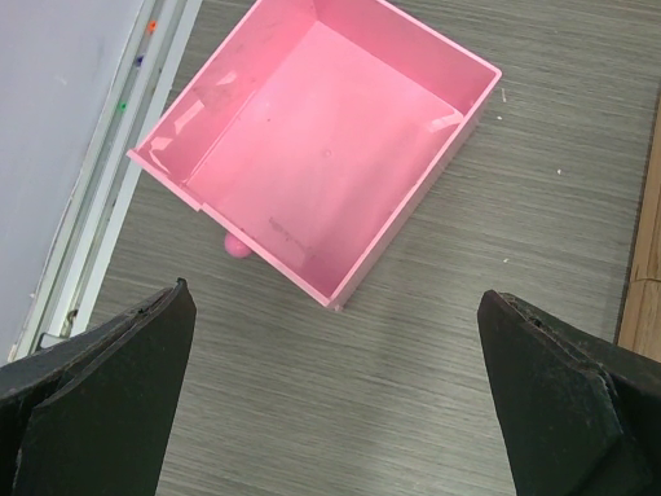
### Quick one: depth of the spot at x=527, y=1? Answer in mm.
364 mm

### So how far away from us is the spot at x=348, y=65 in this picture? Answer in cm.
36.6 cm

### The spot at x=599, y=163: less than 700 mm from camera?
Yes

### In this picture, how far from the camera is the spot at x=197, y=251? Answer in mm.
361 mm

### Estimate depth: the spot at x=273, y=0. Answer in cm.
31.4 cm

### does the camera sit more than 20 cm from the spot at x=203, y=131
Yes

